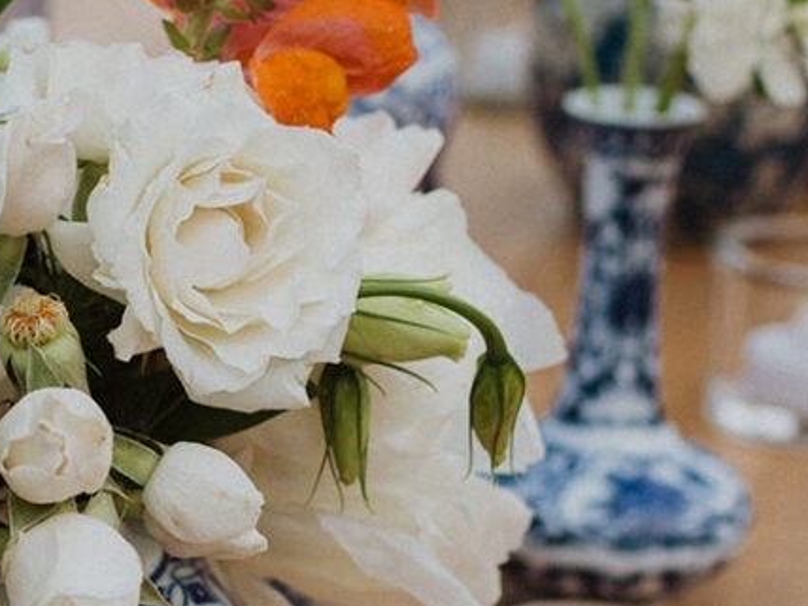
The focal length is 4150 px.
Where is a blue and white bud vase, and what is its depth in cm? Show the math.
Location: (614, 387)
Opposite edges: (620, 597), (625, 93)
Size in the image = √((625 − 620)² + (597 − 93)²) = 504 px
Actual size ≈ 12.3 cm
Depth = focal length × actual size / size in the image = 4150 × 12.3 / 504 = 101.3 cm
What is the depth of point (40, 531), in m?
0.697
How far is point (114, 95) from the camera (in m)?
0.712
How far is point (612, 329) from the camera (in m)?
1.027
